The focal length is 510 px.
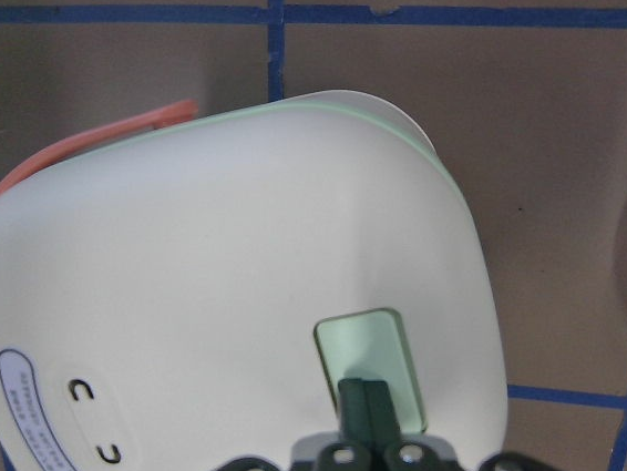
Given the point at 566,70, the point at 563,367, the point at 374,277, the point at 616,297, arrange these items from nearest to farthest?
the point at 374,277, the point at 566,70, the point at 616,297, the point at 563,367

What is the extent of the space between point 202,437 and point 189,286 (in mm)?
53

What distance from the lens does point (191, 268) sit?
150 millimetres

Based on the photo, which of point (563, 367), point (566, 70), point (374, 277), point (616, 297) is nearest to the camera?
point (374, 277)

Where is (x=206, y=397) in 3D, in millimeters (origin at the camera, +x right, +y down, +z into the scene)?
(-33, 51, 163)

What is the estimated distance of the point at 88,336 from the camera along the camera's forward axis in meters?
0.163

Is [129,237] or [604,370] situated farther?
[604,370]

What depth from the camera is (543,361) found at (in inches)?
13.37

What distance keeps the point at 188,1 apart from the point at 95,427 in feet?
0.785

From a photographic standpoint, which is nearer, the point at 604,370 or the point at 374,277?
the point at 374,277

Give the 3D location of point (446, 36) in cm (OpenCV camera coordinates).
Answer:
(7.5, -11.2, 28.3)

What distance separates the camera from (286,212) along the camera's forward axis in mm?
142

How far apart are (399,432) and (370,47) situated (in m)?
0.229

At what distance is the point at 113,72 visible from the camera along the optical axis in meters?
0.325

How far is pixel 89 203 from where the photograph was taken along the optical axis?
0.155 metres

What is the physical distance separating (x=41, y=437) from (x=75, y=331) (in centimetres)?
4.7

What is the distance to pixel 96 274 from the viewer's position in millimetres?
157

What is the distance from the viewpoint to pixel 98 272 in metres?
0.156

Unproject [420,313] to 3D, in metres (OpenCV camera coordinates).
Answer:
(0.031, 0.022, 0.147)

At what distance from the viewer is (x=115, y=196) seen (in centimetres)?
15.3

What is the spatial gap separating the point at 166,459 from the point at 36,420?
47 millimetres

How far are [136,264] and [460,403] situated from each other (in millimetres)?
107

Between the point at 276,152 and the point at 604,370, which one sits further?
the point at 604,370
